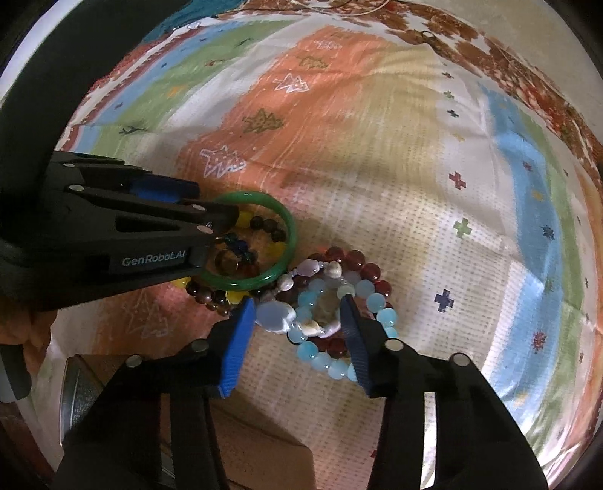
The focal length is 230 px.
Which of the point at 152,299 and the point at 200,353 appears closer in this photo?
the point at 200,353

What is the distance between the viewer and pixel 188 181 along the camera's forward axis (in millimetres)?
150

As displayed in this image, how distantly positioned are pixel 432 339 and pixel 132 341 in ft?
0.686

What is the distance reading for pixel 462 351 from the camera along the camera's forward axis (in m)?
0.120

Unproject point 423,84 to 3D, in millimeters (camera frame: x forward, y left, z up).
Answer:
(219, -162, 215)

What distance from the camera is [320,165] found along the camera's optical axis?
0.163 meters

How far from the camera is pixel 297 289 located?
13.9cm

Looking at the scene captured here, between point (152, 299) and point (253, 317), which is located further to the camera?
point (152, 299)

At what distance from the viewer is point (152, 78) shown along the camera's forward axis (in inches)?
9.48

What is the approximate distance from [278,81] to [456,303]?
0.275 meters

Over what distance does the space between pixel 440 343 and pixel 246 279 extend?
0.437 feet

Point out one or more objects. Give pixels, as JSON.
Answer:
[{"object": "pale blue bead bracelet", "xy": [320, 362]}]

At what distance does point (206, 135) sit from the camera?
181 millimetres

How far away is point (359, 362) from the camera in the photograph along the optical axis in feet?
0.263

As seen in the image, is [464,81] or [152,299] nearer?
[152,299]

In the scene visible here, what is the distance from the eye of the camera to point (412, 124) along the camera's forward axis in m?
0.188

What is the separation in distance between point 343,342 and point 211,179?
5.82 inches

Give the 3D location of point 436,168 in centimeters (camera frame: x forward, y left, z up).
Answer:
(17.0, -11.9, 6.9)
